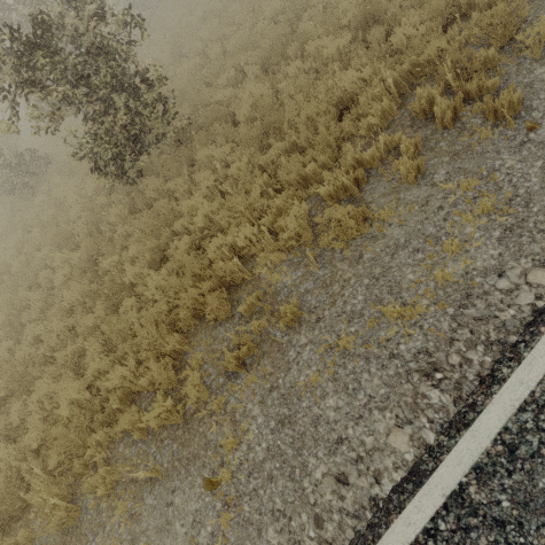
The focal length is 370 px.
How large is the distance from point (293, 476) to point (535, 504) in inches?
76.9

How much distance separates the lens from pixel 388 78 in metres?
6.05

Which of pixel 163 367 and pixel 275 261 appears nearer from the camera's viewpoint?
pixel 163 367

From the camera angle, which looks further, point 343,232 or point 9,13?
point 9,13

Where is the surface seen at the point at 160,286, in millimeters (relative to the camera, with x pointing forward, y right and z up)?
(6445, -2027, -254)

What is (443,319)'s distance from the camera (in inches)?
151

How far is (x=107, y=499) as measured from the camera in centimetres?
458

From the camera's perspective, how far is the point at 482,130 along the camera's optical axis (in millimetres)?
4842

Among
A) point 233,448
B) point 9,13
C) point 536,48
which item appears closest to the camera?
point 233,448

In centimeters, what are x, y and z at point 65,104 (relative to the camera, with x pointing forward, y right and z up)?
(699, -406, 327)

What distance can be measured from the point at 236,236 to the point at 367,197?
212 centimetres

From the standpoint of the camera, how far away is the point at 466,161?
4.81 m

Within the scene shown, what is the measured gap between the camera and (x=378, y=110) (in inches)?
236

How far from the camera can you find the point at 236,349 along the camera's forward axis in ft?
16.2

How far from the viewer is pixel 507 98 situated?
4669 millimetres

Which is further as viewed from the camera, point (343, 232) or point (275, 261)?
point (275, 261)

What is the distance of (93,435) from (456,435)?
4656mm

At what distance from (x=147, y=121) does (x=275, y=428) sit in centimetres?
717

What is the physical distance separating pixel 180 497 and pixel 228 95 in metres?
8.99

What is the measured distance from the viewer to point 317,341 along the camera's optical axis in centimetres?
439

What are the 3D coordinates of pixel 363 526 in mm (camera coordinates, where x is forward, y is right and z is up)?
(3121, 756, -2145)

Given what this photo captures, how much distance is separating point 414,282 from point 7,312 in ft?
30.9

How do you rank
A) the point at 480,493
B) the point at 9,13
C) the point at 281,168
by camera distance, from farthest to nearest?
the point at 9,13 > the point at 281,168 > the point at 480,493
